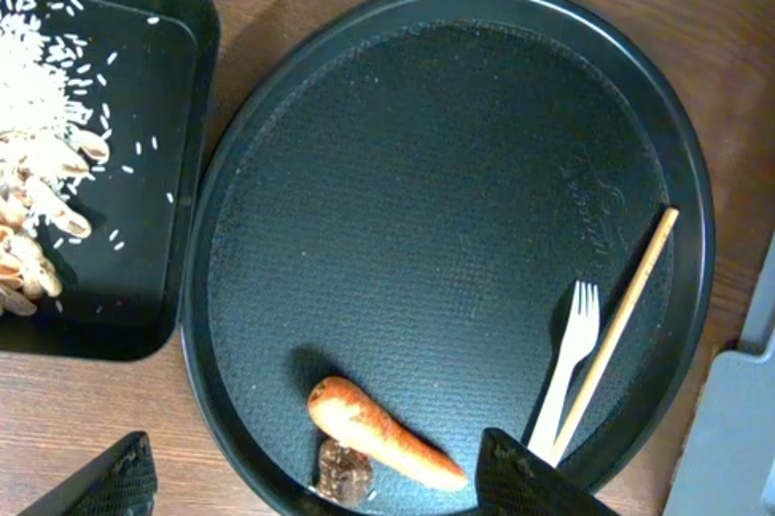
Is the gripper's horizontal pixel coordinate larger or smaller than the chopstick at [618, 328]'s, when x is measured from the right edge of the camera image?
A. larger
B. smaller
A
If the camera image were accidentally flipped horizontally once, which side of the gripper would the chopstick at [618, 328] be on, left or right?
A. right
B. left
B
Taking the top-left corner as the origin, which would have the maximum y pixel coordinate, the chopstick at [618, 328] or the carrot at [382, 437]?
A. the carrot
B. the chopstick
A
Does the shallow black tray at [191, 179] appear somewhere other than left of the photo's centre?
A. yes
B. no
B
